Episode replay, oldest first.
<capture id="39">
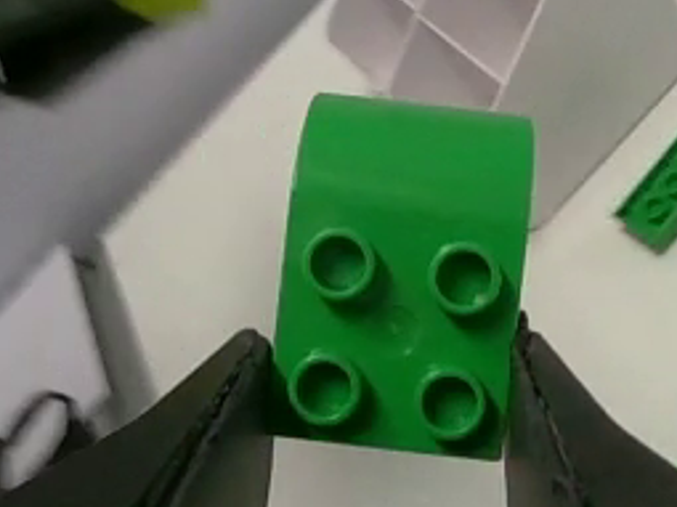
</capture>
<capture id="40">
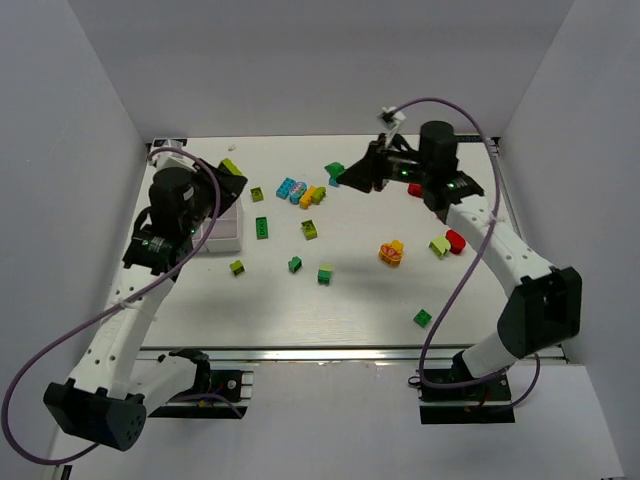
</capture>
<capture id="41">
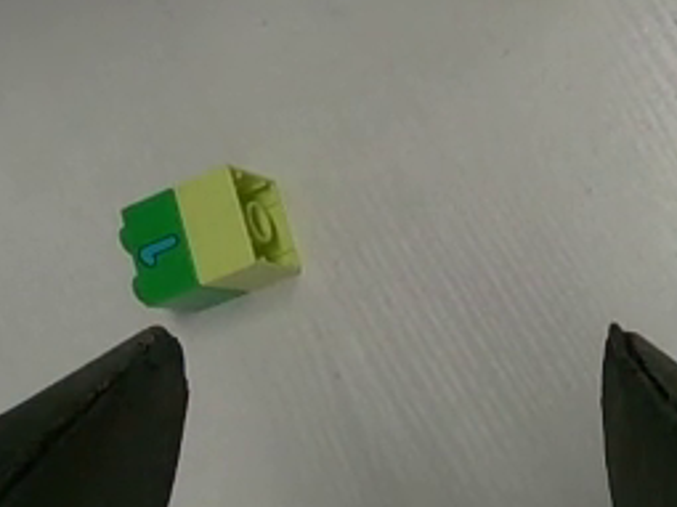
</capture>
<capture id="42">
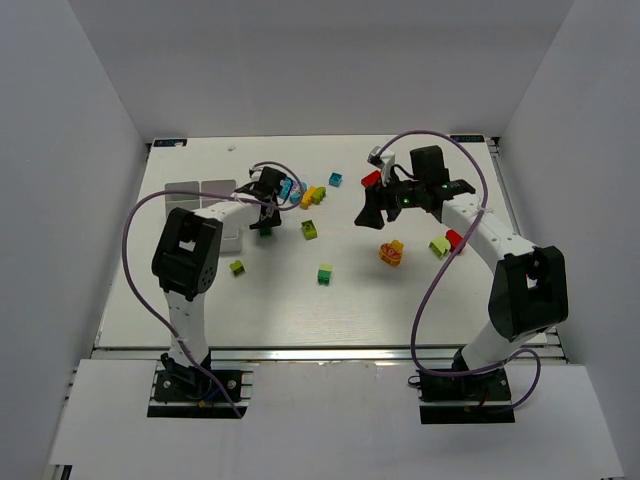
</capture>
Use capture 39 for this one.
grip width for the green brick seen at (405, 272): 31 mm
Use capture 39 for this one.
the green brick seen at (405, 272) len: 46 mm
